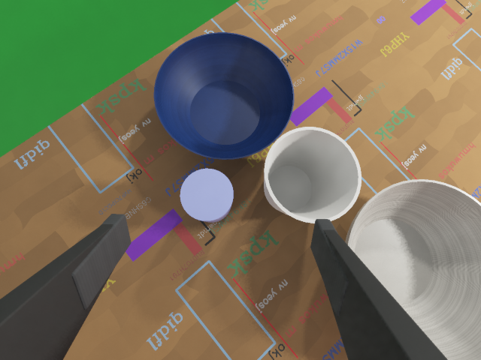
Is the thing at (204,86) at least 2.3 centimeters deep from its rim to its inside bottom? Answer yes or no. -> Yes.
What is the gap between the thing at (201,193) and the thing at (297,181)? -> 3.0 centimeters.
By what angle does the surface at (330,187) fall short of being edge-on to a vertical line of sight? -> 9°.
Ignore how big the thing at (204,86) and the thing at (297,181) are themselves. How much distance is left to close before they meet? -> 1.0 centimeters.
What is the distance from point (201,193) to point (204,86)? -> 16.5 centimeters.
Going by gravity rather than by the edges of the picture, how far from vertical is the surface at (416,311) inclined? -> 42°.
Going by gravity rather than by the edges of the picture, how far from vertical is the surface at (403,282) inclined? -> 90°.
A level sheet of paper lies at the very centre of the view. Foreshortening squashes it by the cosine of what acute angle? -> 12°.
